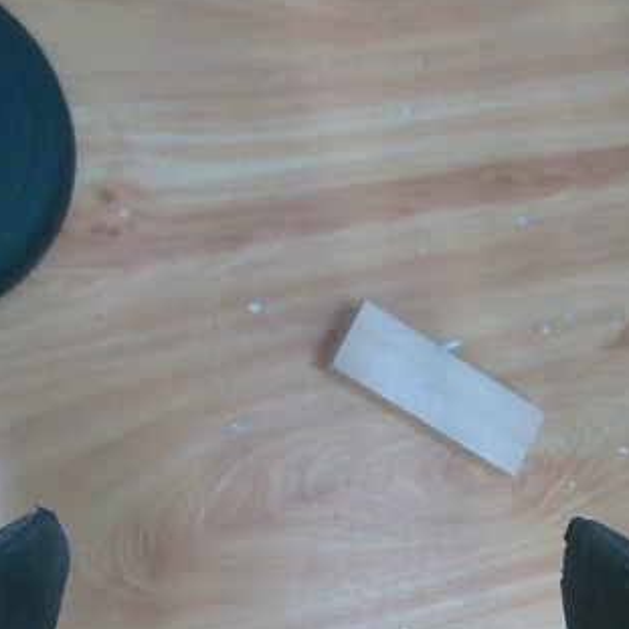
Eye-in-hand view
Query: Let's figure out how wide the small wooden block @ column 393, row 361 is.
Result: That'd be about 2.4 cm.
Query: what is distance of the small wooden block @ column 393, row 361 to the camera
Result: It's roughly 28.9 cm from the lens.
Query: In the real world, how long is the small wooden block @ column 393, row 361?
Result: That's around 7.4 cm.
